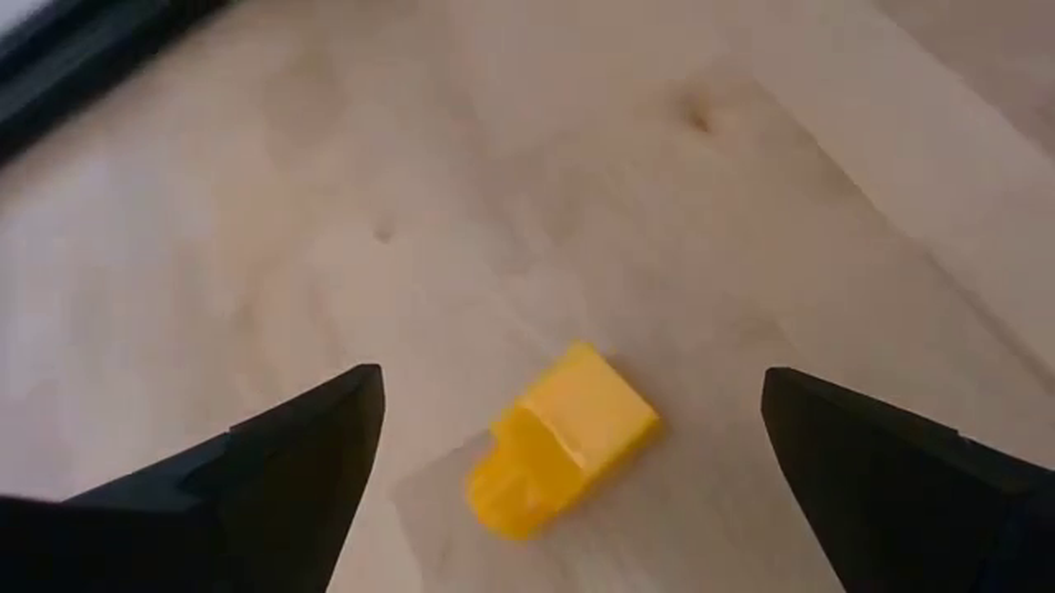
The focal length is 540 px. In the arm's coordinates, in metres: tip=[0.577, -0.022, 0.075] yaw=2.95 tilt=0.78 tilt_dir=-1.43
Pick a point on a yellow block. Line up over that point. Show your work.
Yellow block: pixel (581, 420)
Going straight down, the gripper lands at: (614, 423)
Error right in the picture ≈ -0.009 m
Error up in the picture ≈ 0.001 m
Picture right, in the arm's axes = (cos(yaw), sin(yaw)) = (cos(2.95), sin(2.95)) = (-0.982, 0.190)
Picture up, in the arm's axes = (-sin(yaw), cos(yaw)) = (-0.190, -0.982)
Move = error right × picture right + error up × picture up = -0.009 × (-0.982, 0.190) + 0.001 × (-0.190, -0.982) = (0.009, -0.003) m
Goal = tip + move = (0.577, -0.022) + (0.009, -0.003) = (0.586, -0.025) m
Distance to move = √(0.009² + (-0.003)²) = 0.009 m
Lined up before moving (within 0.02 m)? 0.009 < 0.02, so yes
